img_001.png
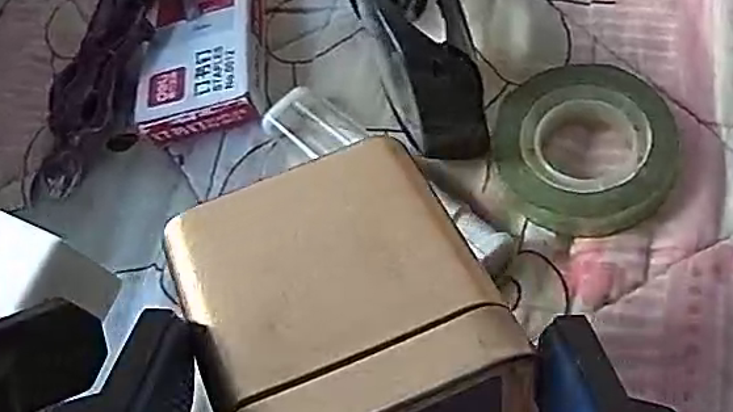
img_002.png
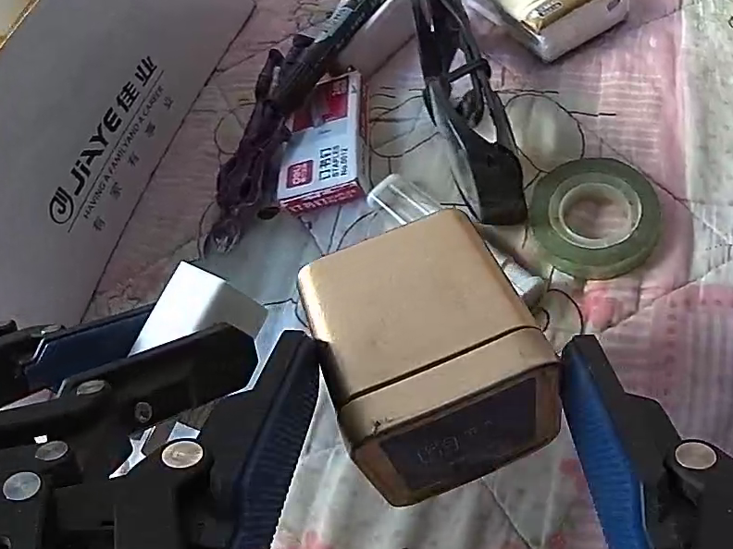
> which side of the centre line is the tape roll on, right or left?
right
